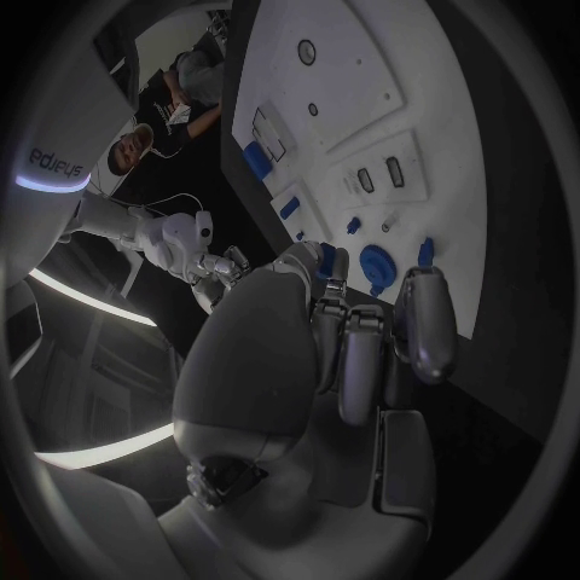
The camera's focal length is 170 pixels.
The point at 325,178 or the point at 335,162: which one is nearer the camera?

The closer one is the point at 335,162.

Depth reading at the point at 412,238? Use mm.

151 millimetres.

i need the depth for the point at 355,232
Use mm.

That's 230 millimetres.

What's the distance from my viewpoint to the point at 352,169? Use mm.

It's 153 millimetres away.

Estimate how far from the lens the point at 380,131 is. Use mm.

Close to 107 millimetres.

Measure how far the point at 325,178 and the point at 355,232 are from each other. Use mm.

Roughly 79 millimetres.

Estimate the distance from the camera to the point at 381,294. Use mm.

268 millimetres or so.

